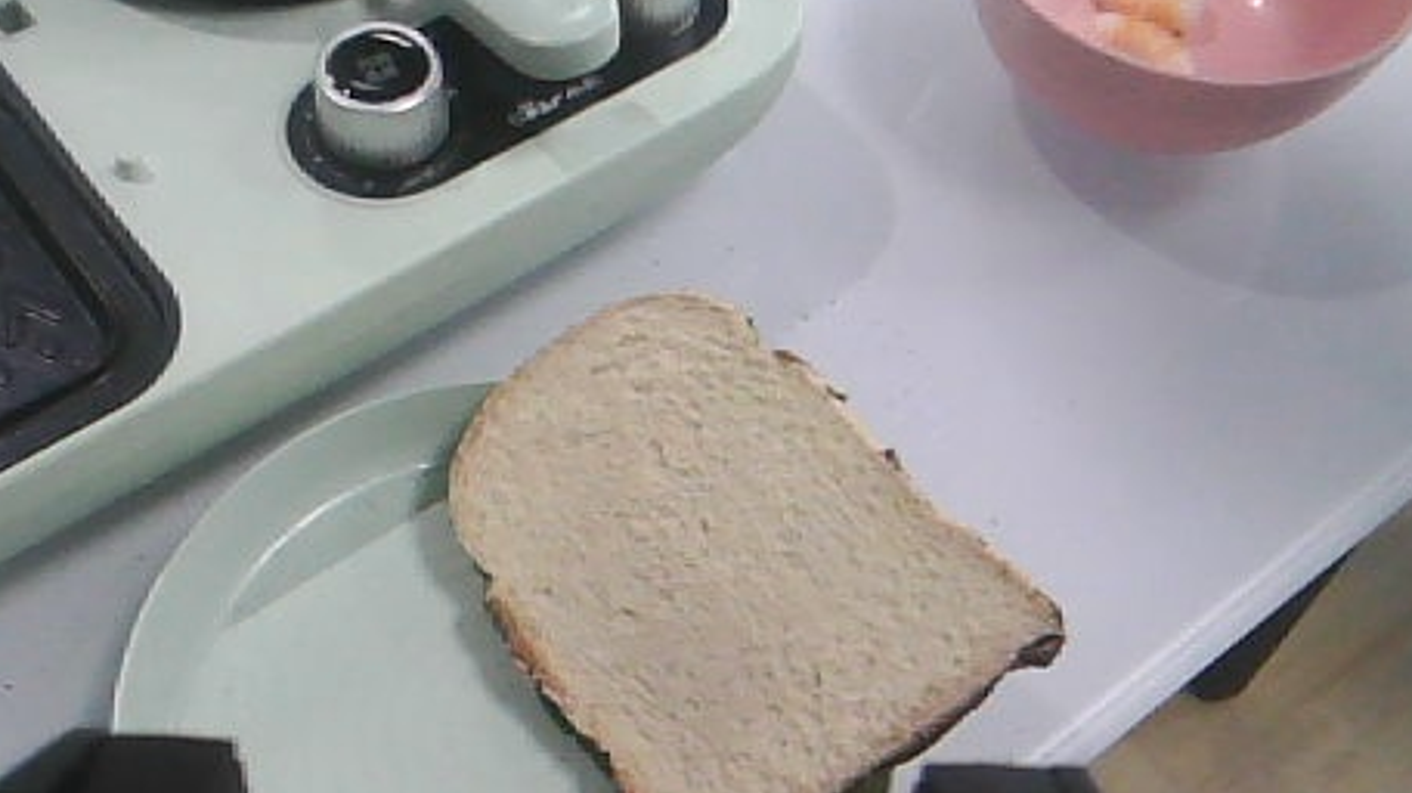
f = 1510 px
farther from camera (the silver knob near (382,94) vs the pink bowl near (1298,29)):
The pink bowl
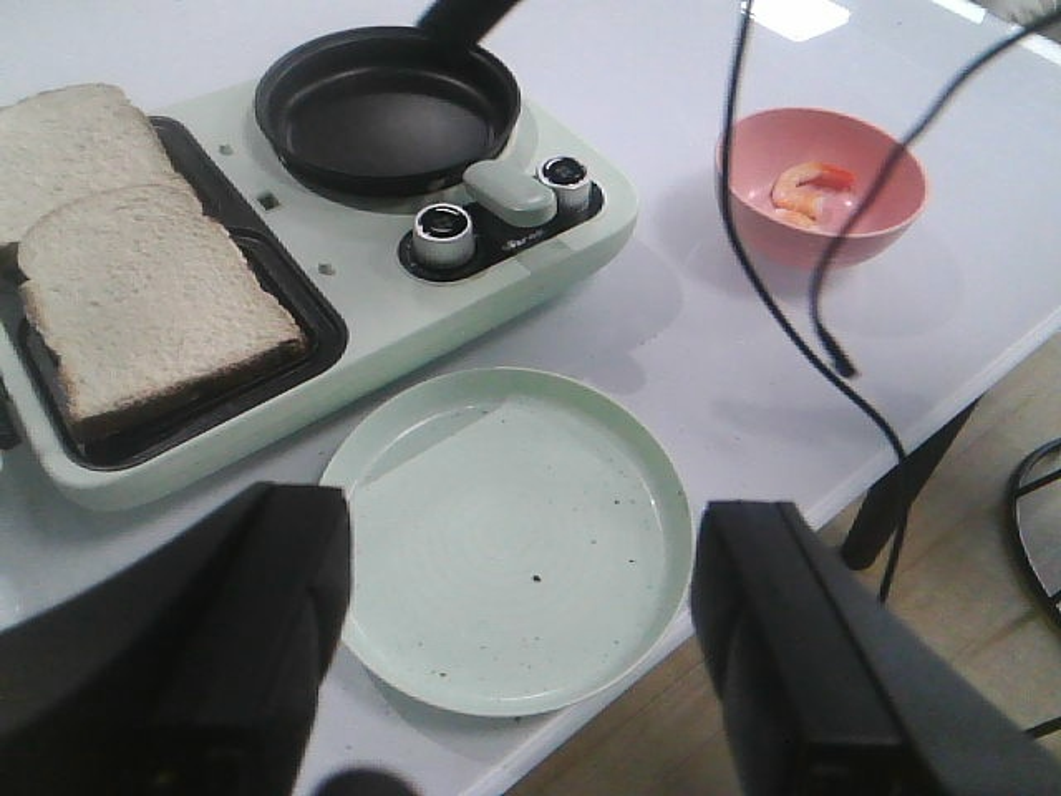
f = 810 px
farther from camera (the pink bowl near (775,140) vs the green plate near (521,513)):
The pink bowl
